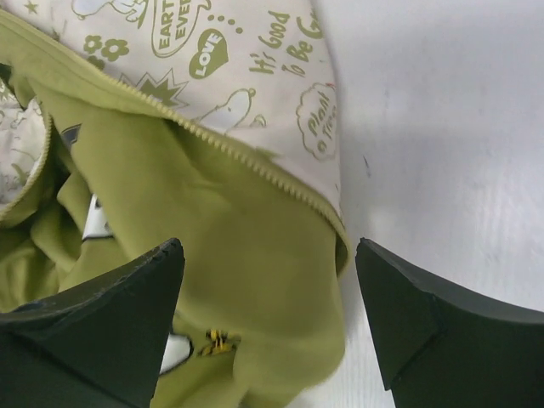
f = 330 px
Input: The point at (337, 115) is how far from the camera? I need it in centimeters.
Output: 21.0 cm
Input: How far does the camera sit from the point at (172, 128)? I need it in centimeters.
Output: 19.2 cm
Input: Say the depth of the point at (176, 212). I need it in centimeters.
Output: 17.5 cm
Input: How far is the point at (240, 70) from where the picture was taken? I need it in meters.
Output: 0.187 m
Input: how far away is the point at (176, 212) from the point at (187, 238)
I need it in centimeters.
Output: 1.6 cm
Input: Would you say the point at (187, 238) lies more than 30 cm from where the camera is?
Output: no
